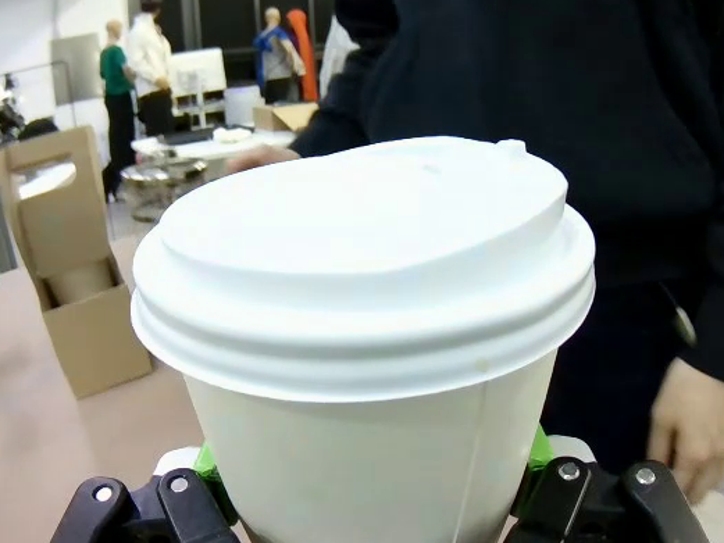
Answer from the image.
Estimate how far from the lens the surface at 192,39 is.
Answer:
Its depth is about 5361 mm.
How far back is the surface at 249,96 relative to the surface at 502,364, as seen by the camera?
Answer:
Roughly 4233 mm.
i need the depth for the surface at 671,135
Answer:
It's 276 mm away.
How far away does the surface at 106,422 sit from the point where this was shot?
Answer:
About 375 mm.
